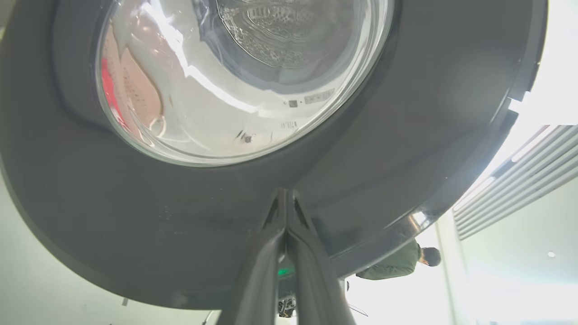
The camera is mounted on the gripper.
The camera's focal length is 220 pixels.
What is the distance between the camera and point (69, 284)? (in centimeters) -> About 41.6 centimeters.
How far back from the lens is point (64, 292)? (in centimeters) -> About 40.5 centimeters.
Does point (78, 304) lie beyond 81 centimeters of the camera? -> No.
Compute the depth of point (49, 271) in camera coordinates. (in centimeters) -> About 38.6 centimeters.
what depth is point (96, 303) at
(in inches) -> About 18.3 inches.
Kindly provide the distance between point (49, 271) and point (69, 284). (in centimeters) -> About 5.0 centimeters.
